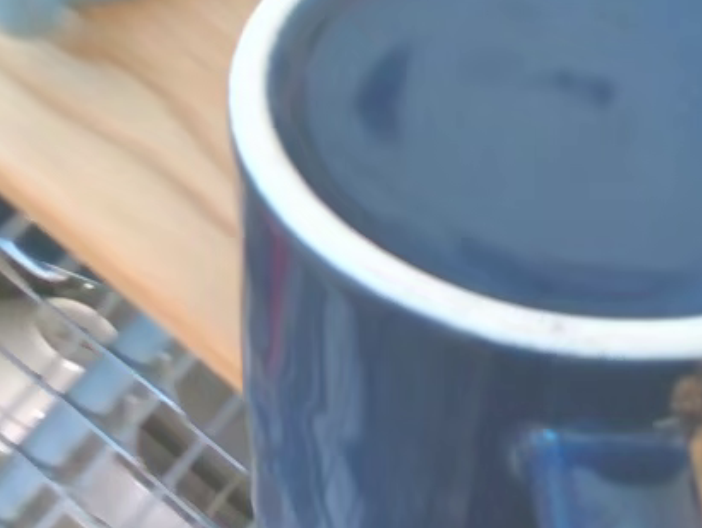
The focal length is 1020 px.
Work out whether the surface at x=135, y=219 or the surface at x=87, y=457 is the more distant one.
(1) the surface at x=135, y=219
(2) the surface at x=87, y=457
2
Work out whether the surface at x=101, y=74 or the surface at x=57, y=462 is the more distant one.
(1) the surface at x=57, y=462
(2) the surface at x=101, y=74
1
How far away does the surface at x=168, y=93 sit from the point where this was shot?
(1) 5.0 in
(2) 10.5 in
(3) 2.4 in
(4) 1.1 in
2
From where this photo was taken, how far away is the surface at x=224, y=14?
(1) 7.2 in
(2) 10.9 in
2
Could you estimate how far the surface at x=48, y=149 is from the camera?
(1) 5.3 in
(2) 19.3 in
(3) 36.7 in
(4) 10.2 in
4
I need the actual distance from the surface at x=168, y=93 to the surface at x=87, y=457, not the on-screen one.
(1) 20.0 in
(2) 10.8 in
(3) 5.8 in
2
